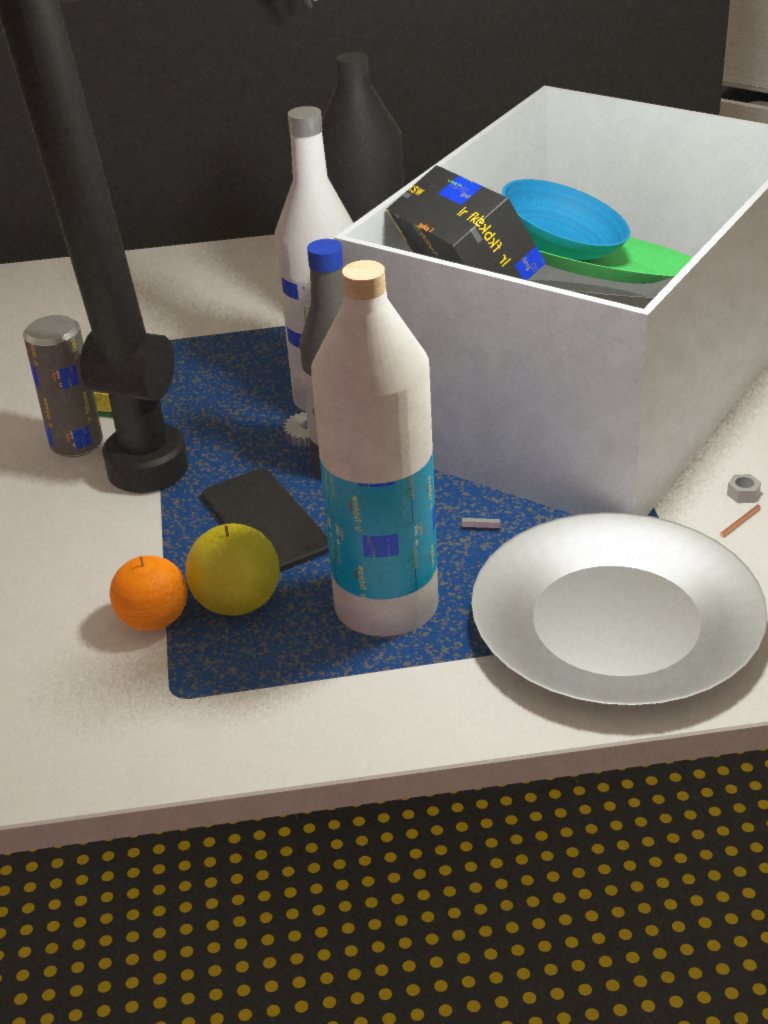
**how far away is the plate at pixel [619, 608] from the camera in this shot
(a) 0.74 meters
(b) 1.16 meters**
(b)

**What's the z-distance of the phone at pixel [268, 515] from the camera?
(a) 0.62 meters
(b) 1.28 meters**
(b)

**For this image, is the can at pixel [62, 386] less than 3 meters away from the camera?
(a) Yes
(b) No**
(a)

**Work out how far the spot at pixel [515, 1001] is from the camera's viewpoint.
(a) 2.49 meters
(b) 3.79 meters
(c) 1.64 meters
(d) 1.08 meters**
(c)

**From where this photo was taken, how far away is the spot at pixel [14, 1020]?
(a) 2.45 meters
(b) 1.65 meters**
(b)

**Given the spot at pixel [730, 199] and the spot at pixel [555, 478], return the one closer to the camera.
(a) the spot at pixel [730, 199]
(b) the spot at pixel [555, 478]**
(b)

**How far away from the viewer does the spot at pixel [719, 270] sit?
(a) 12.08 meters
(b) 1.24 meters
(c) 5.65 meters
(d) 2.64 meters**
(b)

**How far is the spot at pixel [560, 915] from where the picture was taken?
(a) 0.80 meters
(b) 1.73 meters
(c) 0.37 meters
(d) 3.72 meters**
(b)

